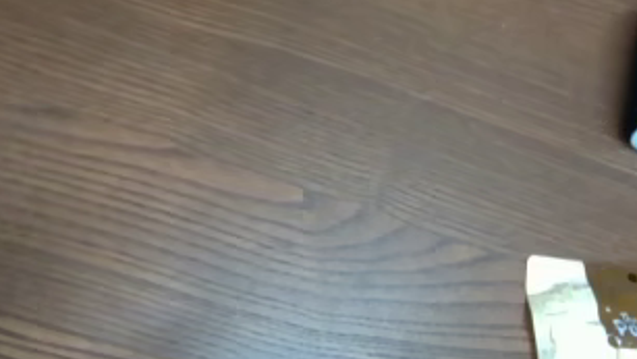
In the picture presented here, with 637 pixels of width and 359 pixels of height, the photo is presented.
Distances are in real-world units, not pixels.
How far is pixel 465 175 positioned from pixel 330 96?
0.105 m

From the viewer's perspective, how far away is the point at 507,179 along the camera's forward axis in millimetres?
465

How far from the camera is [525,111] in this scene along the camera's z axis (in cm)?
48.6

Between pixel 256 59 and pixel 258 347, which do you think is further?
pixel 256 59

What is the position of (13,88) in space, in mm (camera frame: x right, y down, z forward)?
(-178, -53, 393)

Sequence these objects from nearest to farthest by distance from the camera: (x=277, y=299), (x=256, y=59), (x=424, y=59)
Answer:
(x=277, y=299)
(x=256, y=59)
(x=424, y=59)

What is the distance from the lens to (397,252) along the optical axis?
1.406 ft

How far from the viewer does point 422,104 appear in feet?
1.521

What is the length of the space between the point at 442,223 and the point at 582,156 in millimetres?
125

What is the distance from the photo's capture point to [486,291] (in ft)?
1.437

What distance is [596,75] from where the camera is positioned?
0.512 metres

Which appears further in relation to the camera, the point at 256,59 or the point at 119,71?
the point at 256,59

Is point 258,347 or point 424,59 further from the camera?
point 424,59

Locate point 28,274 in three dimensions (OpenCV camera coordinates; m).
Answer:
(-0.160, 0.053, 0.366)

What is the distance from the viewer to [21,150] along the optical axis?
1.261 ft

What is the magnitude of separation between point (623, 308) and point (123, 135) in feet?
1.133

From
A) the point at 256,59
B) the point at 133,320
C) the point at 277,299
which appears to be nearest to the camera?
the point at 133,320

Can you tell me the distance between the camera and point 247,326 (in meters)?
0.390

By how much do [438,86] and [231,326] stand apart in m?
0.217

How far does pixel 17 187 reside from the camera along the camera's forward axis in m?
0.378

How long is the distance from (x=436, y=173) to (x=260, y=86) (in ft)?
0.425

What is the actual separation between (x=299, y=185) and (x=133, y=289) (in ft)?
0.389

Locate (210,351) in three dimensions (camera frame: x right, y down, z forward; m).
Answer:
(-0.062, 0.099, 0.381)
